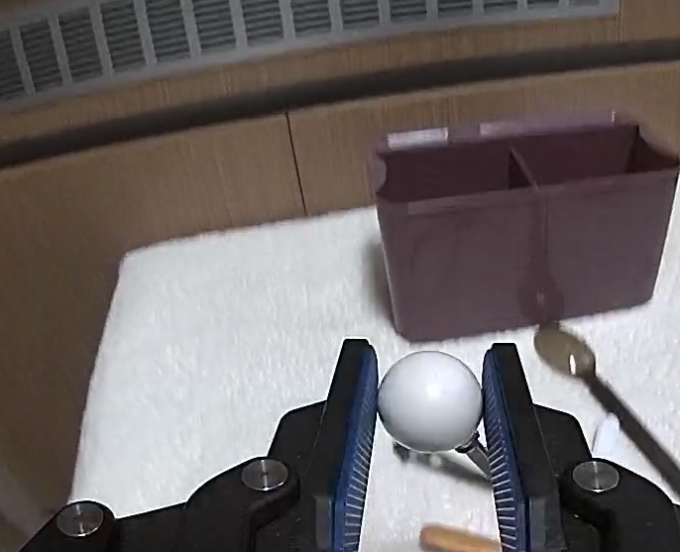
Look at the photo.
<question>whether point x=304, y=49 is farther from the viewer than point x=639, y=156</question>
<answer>Yes</answer>
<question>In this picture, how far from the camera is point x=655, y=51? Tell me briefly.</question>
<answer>Point x=655, y=51 sits about 18.5 inches away.</answer>
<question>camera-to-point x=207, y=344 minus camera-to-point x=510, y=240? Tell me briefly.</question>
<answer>By about 3.0 inches.</answer>
